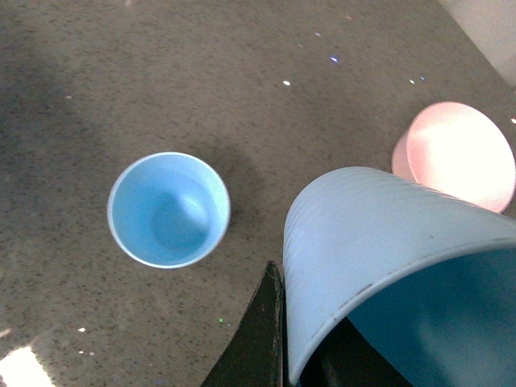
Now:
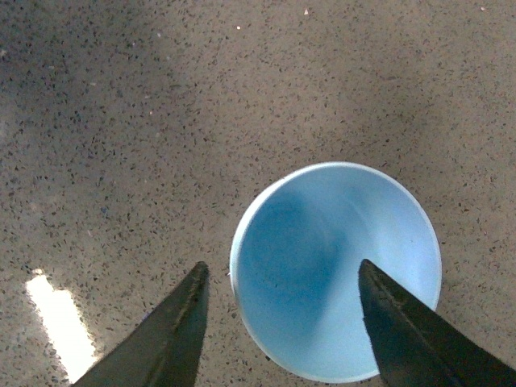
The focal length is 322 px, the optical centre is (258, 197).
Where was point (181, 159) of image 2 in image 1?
[95, 178]
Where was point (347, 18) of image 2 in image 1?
[206, 64]
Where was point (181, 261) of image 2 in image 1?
[103, 250]
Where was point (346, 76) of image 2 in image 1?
[210, 103]
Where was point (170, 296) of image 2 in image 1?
on the gripper
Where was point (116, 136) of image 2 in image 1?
[44, 170]
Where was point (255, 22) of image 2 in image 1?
[138, 78]
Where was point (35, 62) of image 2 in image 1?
out of view
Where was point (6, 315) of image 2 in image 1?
out of view
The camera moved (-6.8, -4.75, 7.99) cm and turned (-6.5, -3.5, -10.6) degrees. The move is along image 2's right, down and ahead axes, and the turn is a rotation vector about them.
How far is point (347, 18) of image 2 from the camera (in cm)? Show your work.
In image 1: (206, 64)
Lens distortion: small
With the camera's turn undone = (206, 64) rotated by (6.5, 3.5, 10.6) degrees = (254, 14)
Disparity in x = 254 - 347 = -93 px
Pixels from centre = 254 - 258 = -4 px
Depth = (focal length · move right - pixels from centre · move ahead) / disparity = (322 · (-6.8) - (-4) · 7.99) / (-93) = (-2189.6 - (-31.96)) / (-93) = -2157.64 / (-93) = 23.2 cm
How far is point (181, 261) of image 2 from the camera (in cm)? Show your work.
In image 1: (103, 250)
Lens distortion: small
With the camera's turn undone = (103, 250) rotated by (6.5, 3.5, 10.6) degrees = (124, 186)
Disparity in y = 186 - 261 = -75 px
Pixels from centre = 186 - 197 = -11 px
Depth = (focal length · move down - pixels from centre · move ahead) / disparity = (322 · (-4.75) - (-11) · 7.99) / (-75) = (-1529.5 - (-87.89)) / (-75) = -1441.61 / (-75) = 19.2 cm
